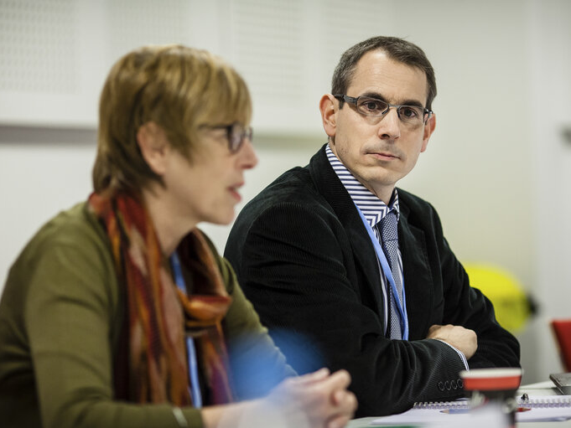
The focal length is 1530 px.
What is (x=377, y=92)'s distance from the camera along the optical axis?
468 centimetres

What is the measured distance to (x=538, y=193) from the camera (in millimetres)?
10788

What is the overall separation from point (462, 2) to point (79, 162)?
376 centimetres

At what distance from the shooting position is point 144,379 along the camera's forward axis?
2604mm

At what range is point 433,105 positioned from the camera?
1090 cm

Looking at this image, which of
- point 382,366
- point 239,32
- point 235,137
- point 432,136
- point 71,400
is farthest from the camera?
point 432,136

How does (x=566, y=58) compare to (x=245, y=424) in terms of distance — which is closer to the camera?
(x=245, y=424)

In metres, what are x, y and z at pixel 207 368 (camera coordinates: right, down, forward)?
(-0.15, 0.30, 2.93)

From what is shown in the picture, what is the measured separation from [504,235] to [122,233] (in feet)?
27.5

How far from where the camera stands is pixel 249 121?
286cm

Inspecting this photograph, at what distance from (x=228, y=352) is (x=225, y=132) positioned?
549 millimetres

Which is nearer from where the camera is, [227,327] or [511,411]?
[511,411]

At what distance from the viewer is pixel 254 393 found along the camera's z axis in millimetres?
3152

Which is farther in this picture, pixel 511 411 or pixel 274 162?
pixel 274 162

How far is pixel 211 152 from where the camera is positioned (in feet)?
9.00

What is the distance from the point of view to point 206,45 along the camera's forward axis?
29.2 feet

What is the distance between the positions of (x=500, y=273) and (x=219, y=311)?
291 inches

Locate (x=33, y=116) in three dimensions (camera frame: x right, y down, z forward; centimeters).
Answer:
(-126, -49, 766)

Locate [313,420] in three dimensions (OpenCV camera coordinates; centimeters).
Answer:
(4, 33, 247)

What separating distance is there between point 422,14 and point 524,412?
303 inches

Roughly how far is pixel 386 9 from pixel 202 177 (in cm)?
814

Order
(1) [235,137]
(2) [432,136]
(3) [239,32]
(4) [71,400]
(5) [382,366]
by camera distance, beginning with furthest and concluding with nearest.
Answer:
(2) [432,136], (3) [239,32], (5) [382,366], (1) [235,137], (4) [71,400]

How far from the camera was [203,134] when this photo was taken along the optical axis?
8.90 feet
